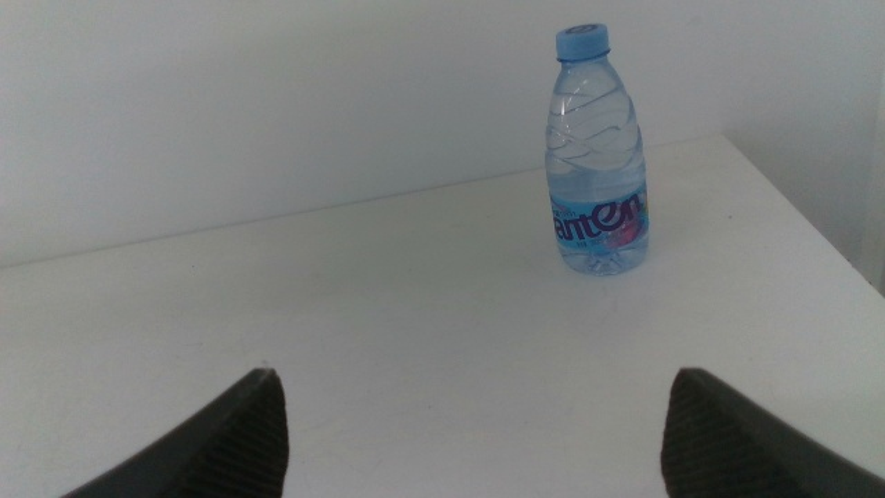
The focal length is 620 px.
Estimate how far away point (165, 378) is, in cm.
44.2
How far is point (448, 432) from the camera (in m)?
0.35
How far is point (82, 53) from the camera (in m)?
0.59
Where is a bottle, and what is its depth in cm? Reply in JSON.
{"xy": [595, 161], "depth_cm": 39.6}
